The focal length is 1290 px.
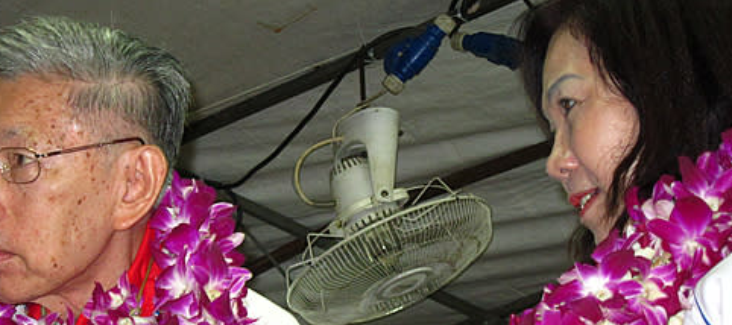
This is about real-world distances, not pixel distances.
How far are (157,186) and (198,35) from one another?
87.7 inches

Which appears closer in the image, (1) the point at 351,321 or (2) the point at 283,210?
(1) the point at 351,321

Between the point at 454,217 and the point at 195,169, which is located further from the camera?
the point at 195,169

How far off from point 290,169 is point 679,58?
377 centimetres

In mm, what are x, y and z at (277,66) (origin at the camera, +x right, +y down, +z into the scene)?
(-341, -370, 4940)

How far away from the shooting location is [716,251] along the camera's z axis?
183cm

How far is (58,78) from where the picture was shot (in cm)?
246

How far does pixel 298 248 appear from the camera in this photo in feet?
21.3

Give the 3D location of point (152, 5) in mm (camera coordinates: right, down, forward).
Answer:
(-748, -552, 4506)

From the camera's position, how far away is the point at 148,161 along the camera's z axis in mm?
2510

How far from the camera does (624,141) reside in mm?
2059

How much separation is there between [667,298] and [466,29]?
3017 millimetres

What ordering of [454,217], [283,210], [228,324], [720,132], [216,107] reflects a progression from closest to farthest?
[720,132], [228,324], [454,217], [216,107], [283,210]

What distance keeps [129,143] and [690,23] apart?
3.54 feet

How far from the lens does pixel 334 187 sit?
4088 mm

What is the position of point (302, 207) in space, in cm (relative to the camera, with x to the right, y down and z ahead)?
(-30, 21, 610)

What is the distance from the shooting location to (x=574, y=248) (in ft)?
8.25

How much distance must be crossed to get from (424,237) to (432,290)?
0.39m

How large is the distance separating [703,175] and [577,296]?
0.27 metres

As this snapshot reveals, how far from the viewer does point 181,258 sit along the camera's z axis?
8.02 ft

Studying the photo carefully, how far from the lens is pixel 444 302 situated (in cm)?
716

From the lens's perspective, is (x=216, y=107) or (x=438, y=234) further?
(x=216, y=107)

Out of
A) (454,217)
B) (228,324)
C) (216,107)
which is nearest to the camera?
(228,324)
